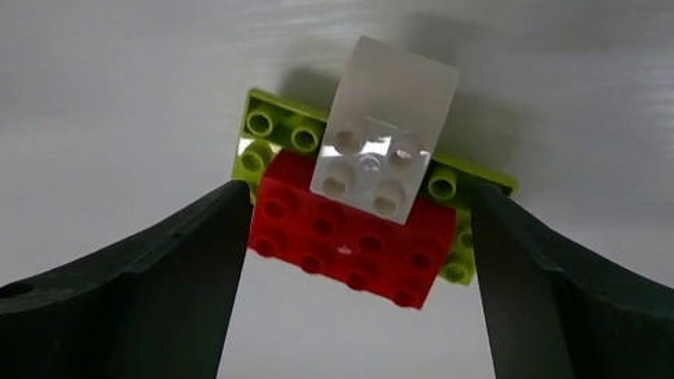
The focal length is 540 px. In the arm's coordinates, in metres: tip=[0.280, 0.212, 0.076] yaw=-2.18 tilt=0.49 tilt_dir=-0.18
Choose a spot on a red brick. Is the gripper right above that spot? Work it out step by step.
Red brick: pixel (354, 234)
Spot straight below the gripper: (370, 172)
Gap right in the image ≈ -0.005 m
Gap up in the image ≈ -0.023 m
Image right, in the arm's axes = (cos(yaw), sin(yaw)) = (cos(-2.18), sin(-2.18)) = (-0.572, -0.820)
Image up, in the arm's axes = (-sin(yaw), cos(yaw)) = (0.820, -0.572)
Move = gap right × image right + gap up × image up = -0.005 × (-0.572, -0.820) + (-0.023) × (0.820, -0.572) = (-0.016, 0.017) m
Target = tip + move = (0.280, 0.212) + (-0.016, 0.017) = (0.264, 0.229) m
Distance to move = √((-0.016)² + 0.017²) = 0.023 m
Lined up (within 0.02 m)? 0.023 ≥ 0.02, so no
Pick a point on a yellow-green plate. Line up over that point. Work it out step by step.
Yellow-green plate: pixel (271, 137)
Spot straight below the gripper: (370, 172)
Gap right in the image ≈ -0.039 m
Gap up in the image ≈ 0.000 m
Image right, in the arm's axes = (cos(yaw), sin(yaw)) = (cos(-2.18), sin(-2.18)) = (-0.572, -0.820)
Image up, in the arm's axes = (-sin(yaw), cos(yaw)) = (0.820, -0.572)
Move = gap right × image right + gap up × image up = -0.039 × (-0.572, -0.820) + 0.000 × (0.820, -0.572) = (0.022, 0.032) m
Target = tip + move = (0.280, 0.212) + (0.022, 0.032) = (0.302, 0.244) m
Distance to move = √(0.022² + 0.032²) = 0.039 m
Lined up before the move (within 0.02 m)? 0.039 ≥ 0.02, so no
